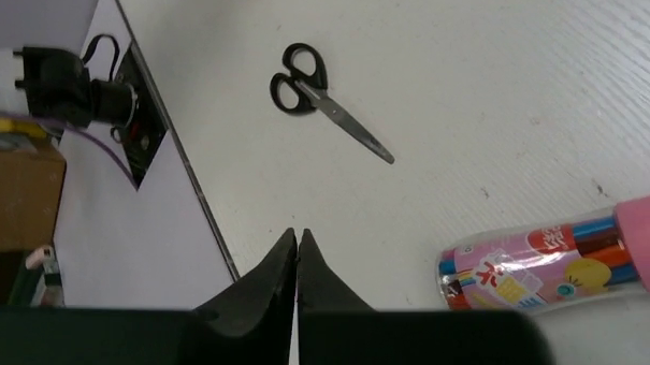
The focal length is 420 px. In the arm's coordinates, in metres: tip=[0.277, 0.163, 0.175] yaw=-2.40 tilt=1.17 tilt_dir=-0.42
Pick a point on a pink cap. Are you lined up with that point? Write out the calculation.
Pink cap: at (636, 216)
Spot straight below the gripper: (457, 240)
Error right in the image: about 0.085 m
Error up in the image: about 0.012 m
Image right, in the arm's axes = (cos(yaw), sin(yaw)) = (cos(-2.40), sin(-2.40)) = (-0.737, -0.675)
Image up, in the arm's axes = (-sin(yaw), cos(yaw)) = (0.675, -0.737)
Move = error right * image right + error up * image up = 0.085 * (-0.737, -0.675) + 0.012 * (0.675, -0.737) = (-0.055, -0.066) m
Target = tip + move = (0.277, 0.163) + (-0.055, -0.066) = (0.222, 0.097) m
Length of the move = sqrt((-0.055)^2 + (-0.066)^2) = 0.086 m
Lined up (within 0.02 m)? 0.086 >= 0.02, so no
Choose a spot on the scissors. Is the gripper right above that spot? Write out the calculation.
Scissors: at (309, 88)
Spot straight below the gripper: (457, 240)
Error right in the image: about -0.145 m
Error up in the image: about 0.135 m
Image right, in the arm's axes = (cos(yaw), sin(yaw)) = (cos(-2.40), sin(-2.40)) = (-0.737, -0.675)
Image up, in the arm's axes = (-sin(yaw), cos(yaw)) = (0.675, -0.737)
Move = error right * image right + error up * image up = -0.145 * (-0.737, -0.675) + 0.135 * (0.675, -0.737) = (0.198, -0.002) m
Target = tip + move = (0.277, 0.163) + (0.198, -0.002) = (0.475, 0.161) m
Length of the move = sqrt(0.198^2 + (-0.002)^2) = 0.198 m
Lined up (within 0.02 m)? 0.198 >= 0.02, so no
